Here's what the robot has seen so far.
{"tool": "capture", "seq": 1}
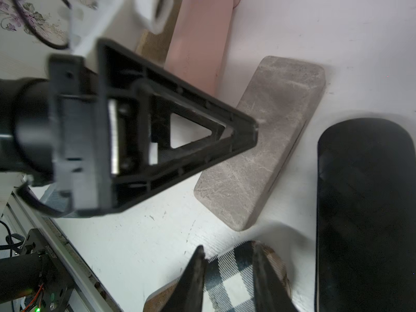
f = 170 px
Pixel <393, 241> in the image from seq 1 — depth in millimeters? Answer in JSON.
{"answer_mm": 98}
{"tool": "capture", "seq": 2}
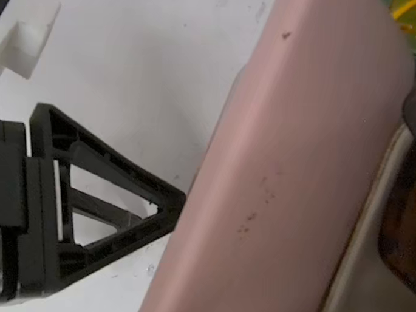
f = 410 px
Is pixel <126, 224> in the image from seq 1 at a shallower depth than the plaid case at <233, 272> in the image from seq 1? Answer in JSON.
{"answer": false}
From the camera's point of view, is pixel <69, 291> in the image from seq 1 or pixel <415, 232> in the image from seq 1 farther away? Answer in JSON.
{"answer": "pixel <69, 291> in the image from seq 1"}
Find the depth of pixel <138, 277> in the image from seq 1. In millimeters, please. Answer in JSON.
{"answer_mm": 238}
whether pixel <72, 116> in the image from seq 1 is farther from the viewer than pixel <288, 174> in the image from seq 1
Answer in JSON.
{"answer": false}
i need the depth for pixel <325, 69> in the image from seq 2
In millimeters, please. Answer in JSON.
{"answer_mm": 149}
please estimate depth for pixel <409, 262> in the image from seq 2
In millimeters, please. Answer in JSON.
{"answer_mm": 154}
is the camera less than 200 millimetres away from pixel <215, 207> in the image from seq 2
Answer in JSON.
{"answer": true}
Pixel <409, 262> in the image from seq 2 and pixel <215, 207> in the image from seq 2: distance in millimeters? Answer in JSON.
{"answer_mm": 74}
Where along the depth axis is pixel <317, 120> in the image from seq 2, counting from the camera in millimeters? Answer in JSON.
{"answer_mm": 149}
